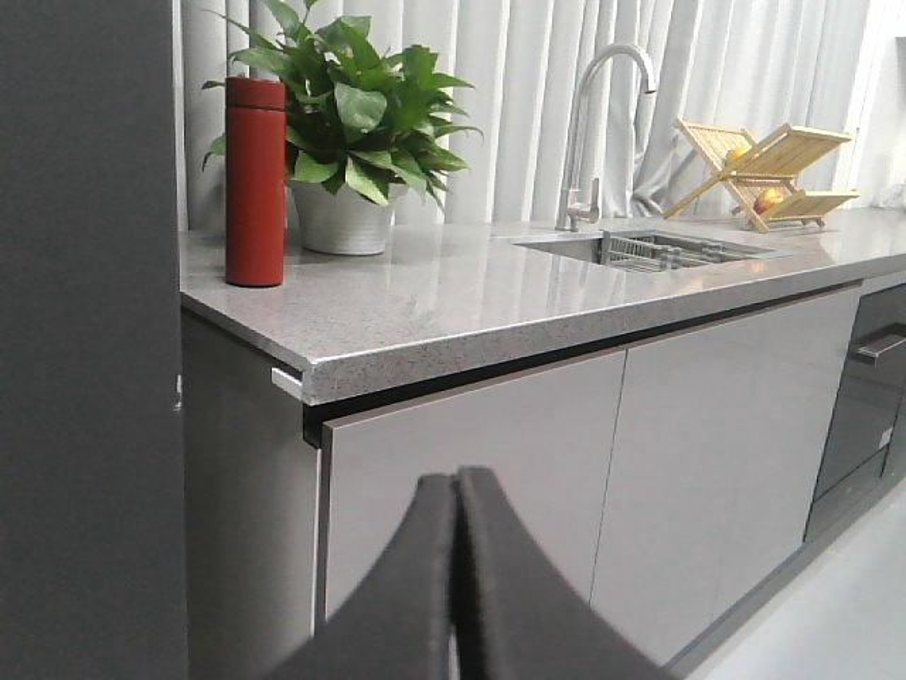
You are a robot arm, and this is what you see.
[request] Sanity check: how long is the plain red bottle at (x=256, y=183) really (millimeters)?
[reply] About 243 millimeters, I think.
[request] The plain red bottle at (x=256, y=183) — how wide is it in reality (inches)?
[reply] 2.7 inches or so.
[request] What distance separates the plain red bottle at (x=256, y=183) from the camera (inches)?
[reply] The plain red bottle at (x=256, y=183) sits about 32.3 inches away.
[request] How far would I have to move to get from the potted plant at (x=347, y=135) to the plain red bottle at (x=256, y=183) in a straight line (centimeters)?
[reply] I'd say 22.4 centimeters.
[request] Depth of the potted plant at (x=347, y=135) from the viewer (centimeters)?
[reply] Estimated at 100.1 centimeters.
